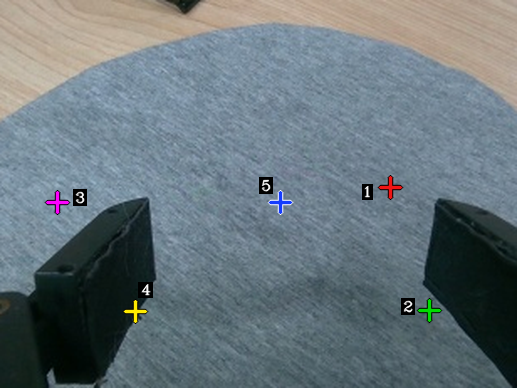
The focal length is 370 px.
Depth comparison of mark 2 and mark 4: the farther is mark 2.
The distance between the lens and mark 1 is 14 cm.
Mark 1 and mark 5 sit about 4 cm from each other.
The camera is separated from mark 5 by 13 cm.
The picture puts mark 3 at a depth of 13 cm.
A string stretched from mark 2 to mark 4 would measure 9 cm.
